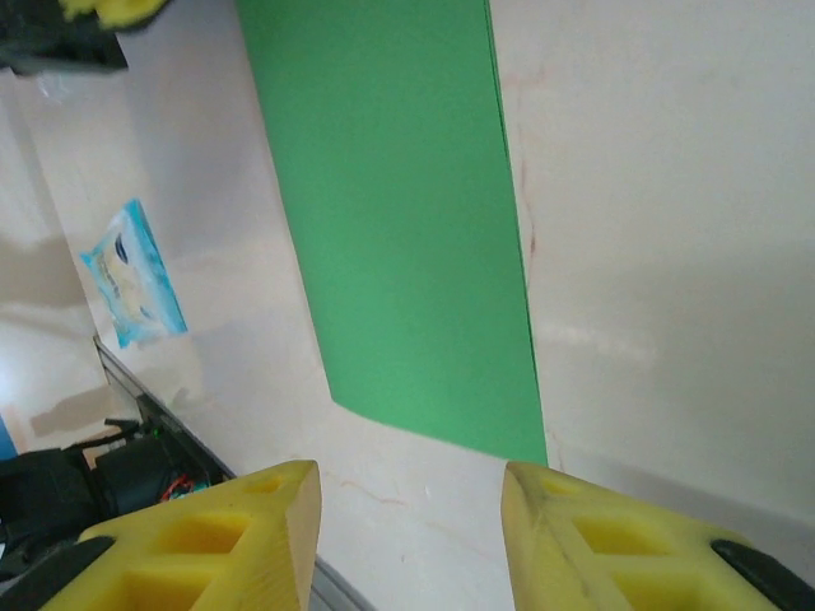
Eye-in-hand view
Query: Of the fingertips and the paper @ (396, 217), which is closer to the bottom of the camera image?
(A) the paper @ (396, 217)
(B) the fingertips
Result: (B) the fingertips
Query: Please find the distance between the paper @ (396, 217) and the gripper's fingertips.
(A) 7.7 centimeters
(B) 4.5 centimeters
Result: (A) 7.7 centimeters
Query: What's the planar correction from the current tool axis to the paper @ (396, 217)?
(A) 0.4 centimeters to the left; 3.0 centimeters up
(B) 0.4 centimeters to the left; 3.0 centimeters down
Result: (A) 0.4 centimeters to the left; 3.0 centimeters up
